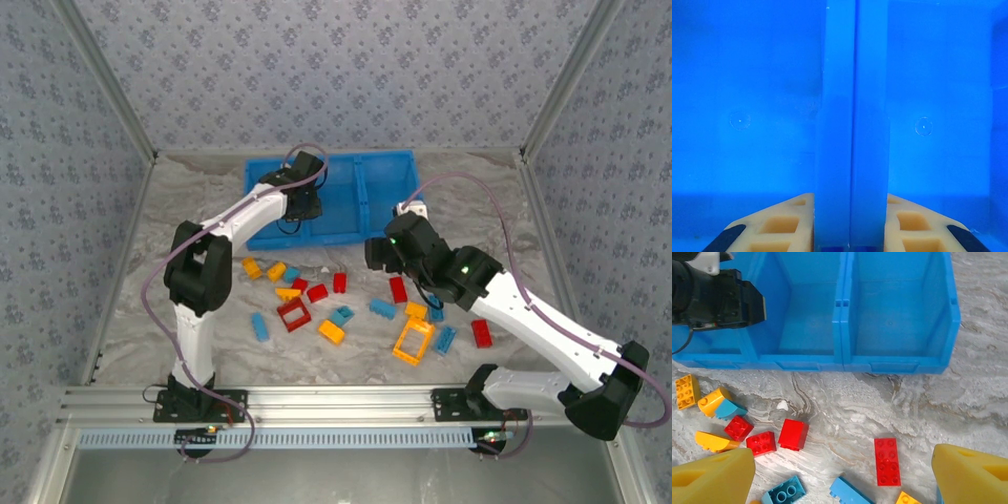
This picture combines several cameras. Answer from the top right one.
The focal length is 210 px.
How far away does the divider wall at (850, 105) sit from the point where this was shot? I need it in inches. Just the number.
2.3
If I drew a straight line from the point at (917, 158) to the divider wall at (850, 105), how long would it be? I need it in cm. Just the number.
7.6
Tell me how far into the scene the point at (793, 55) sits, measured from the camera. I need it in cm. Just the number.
11.2
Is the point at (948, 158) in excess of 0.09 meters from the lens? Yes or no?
yes
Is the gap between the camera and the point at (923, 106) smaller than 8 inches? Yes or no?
yes
